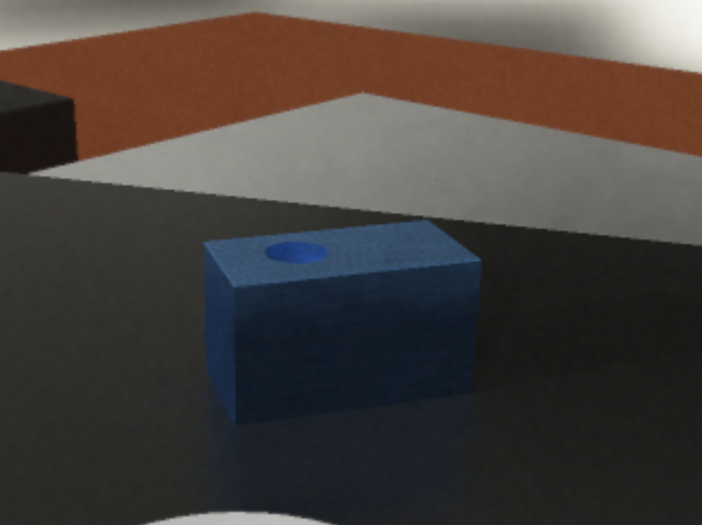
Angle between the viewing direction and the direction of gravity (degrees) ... 69
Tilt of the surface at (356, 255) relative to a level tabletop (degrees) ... 0
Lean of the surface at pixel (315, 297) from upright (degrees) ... 0
